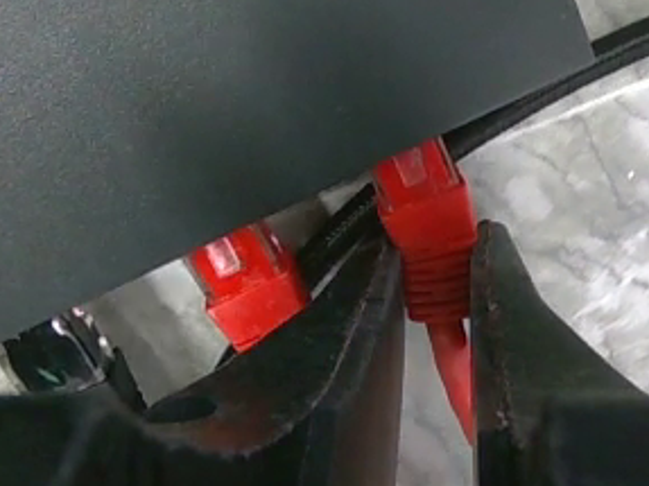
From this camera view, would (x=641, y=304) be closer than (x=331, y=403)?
No

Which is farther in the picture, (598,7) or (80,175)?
(598,7)

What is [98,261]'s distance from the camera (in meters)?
0.120

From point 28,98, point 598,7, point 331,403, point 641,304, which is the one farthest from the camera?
point 641,304

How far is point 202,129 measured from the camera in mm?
112

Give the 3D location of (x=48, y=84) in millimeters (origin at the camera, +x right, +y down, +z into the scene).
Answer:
(-31, -18, 107)

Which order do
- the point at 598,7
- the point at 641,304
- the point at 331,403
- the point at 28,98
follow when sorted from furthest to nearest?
the point at 641,304 → the point at 598,7 → the point at 28,98 → the point at 331,403

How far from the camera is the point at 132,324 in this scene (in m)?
0.156

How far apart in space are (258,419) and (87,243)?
0.053 meters

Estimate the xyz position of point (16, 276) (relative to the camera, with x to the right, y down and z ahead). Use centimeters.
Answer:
(-3.8, 0.4, 12.0)

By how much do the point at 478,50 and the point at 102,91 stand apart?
46 millimetres

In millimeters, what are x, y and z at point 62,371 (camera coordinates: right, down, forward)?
(-40, 19, 150)

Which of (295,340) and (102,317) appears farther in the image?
(102,317)

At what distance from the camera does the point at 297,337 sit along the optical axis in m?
0.098

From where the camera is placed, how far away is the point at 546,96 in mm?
142

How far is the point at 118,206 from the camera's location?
4.56 inches

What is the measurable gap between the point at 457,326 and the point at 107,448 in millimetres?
103

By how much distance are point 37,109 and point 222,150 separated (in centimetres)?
2.2

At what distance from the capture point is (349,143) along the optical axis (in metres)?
0.115

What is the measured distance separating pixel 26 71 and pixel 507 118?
2.90 inches

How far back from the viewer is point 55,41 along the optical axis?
0.343ft

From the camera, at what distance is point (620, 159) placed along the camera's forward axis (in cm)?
15.0

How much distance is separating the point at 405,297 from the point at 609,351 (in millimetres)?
55
